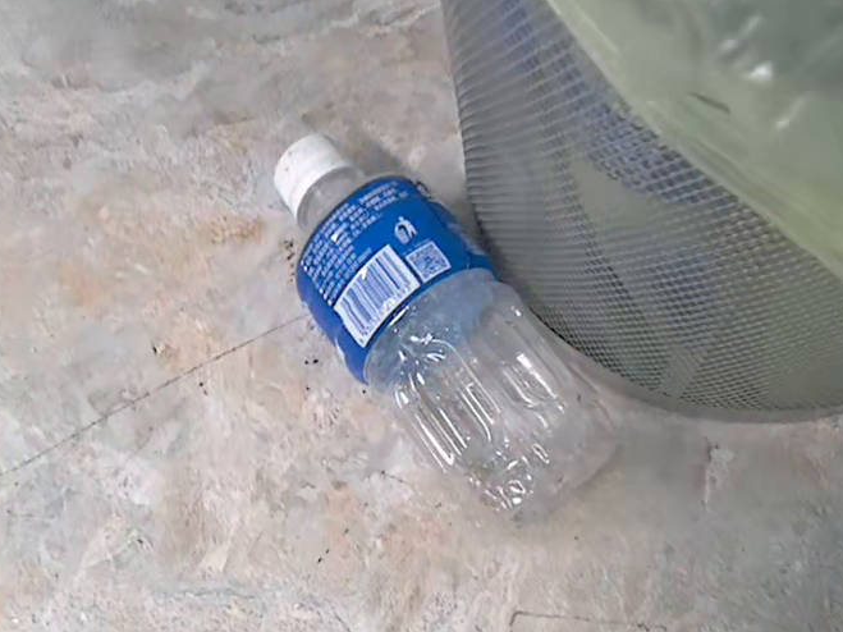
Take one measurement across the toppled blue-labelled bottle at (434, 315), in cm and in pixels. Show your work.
Real span ≈ 5.7 cm
Endpoints: (360, 377), (490, 270)
Apparent span = √((490 - 360)² + (377 - 270)²) = 168 px
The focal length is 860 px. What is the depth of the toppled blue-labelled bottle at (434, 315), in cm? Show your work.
Distance = focal length × real span / apparent span = 860 × 5.7 / 168 = 29.2 cm
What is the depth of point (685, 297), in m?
0.241
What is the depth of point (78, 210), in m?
0.400
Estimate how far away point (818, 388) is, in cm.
28.4
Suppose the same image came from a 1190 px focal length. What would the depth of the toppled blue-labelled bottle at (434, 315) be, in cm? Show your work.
Distance = focal length × real span / apparent span = 1190 × 5.7 / 168 = 40.4 cm
